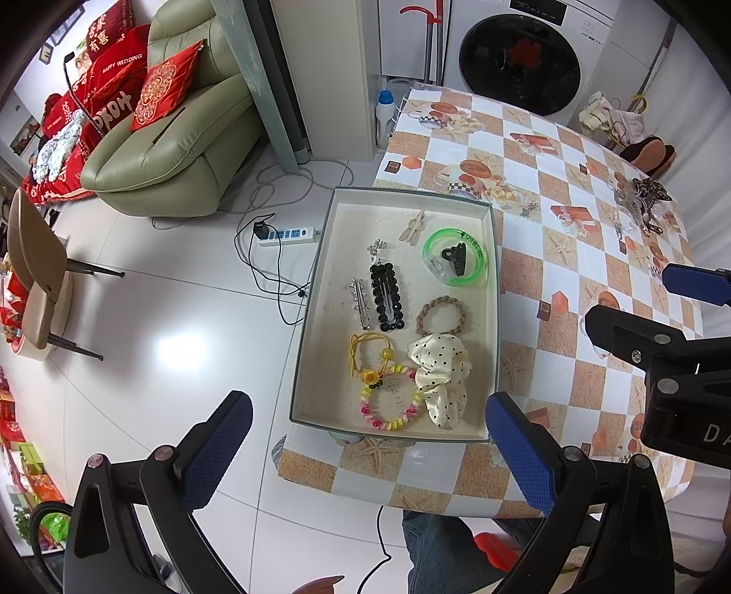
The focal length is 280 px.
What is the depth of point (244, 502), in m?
0.75
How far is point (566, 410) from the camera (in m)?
0.28
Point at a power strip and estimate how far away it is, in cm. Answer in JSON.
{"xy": [300, 234], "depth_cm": 98.5}
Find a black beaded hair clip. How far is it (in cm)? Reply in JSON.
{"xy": [387, 298], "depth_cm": 31.9}
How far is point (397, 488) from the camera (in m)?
0.27
